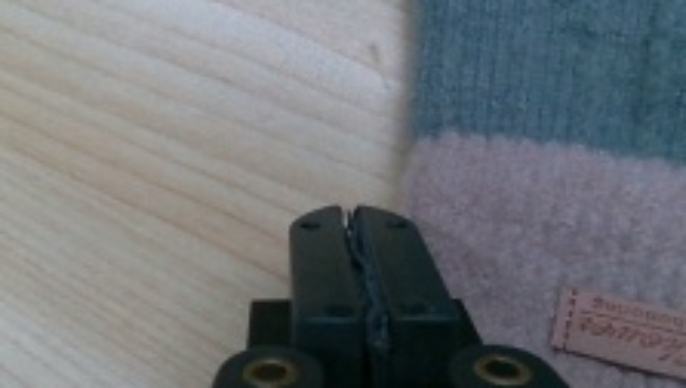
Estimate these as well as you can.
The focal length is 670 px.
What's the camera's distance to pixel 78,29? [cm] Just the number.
13.2
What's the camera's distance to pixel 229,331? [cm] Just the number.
12.0
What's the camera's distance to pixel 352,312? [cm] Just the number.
7.6
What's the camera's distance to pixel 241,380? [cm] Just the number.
6.6
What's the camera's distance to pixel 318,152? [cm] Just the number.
12.8
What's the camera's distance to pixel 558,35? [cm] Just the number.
12.7
